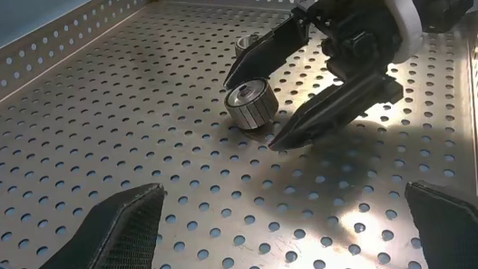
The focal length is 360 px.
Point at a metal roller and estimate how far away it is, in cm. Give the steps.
Location: (250, 103)
Opposite edges: (231, 115), (273, 93)
Size in pixels = sqrt((273 - 231)^2 + (115 - 93)^2) = 47 px
Physical size ≈ 3.5 cm
Depth = focal length * physical size / size in pixels = 360 * 3.5 / 47 = 26.8 cm
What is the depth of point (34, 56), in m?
0.355
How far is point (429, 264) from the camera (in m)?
0.089
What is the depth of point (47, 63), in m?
0.369
